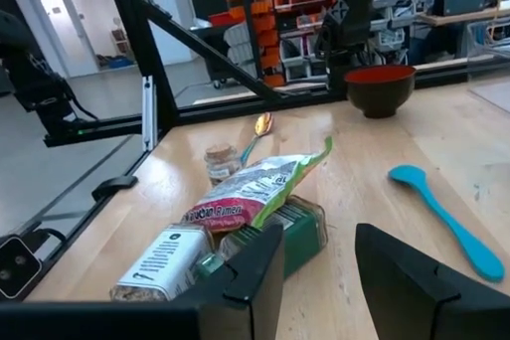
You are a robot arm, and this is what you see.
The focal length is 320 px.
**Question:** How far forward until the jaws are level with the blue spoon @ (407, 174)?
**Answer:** Roughly 0.232 meters.

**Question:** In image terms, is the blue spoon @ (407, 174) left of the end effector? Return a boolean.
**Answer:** false

